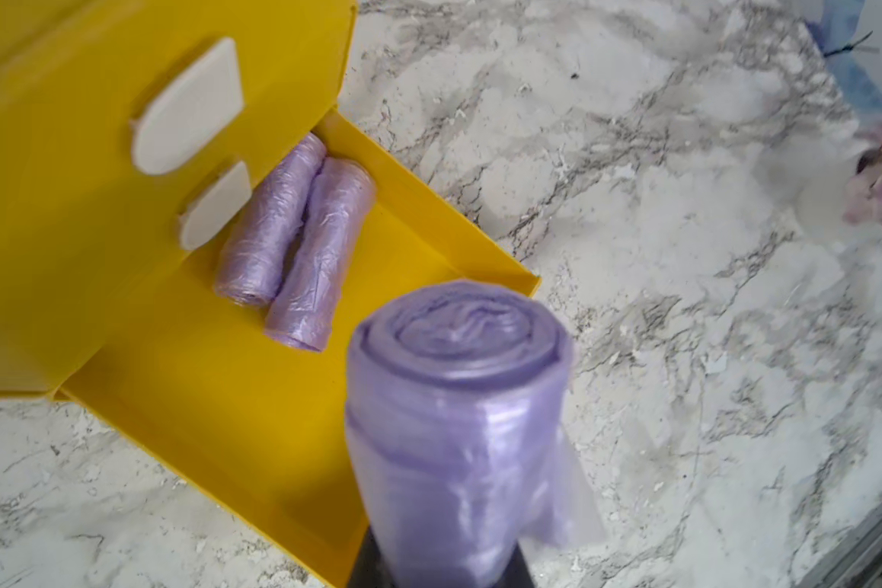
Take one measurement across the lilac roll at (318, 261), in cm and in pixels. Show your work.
True size ≈ 10.6 cm
Endpoints: (291, 346), (352, 162)
Apparent size = √((352 − 291)² + (346 − 162)²) = 194 px
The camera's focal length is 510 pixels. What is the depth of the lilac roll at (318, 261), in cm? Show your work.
Distance from the camera = focal length × true size / apparent size = 510 × 10.6 / 194 = 27.9 cm
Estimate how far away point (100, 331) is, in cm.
20.8
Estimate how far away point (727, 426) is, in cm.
37.9
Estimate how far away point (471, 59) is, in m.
0.395
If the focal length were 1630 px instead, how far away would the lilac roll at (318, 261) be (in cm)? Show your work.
Distance from the camera = focal length × true size / apparent size = 1630 × 10.6 / 194 = 89.1 cm
